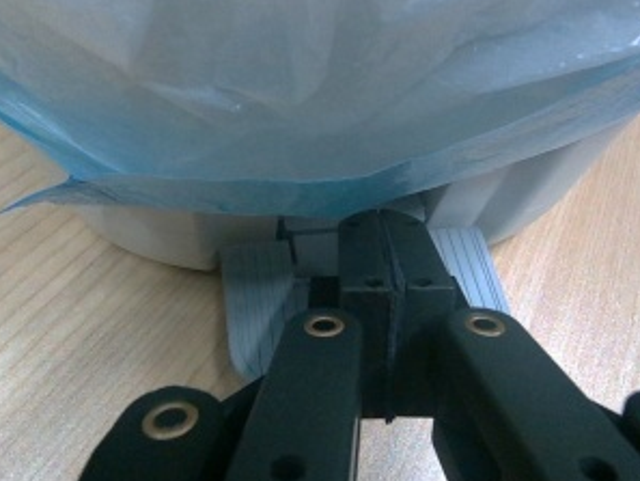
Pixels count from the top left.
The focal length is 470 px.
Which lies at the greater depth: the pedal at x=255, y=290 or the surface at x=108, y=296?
surface at x=108, y=296
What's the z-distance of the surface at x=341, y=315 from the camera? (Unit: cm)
7.2
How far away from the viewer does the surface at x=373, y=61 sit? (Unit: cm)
5.4
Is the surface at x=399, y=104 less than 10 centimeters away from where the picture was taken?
yep
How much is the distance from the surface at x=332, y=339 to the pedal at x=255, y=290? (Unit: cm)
3.1
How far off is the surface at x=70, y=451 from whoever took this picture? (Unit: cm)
9.7
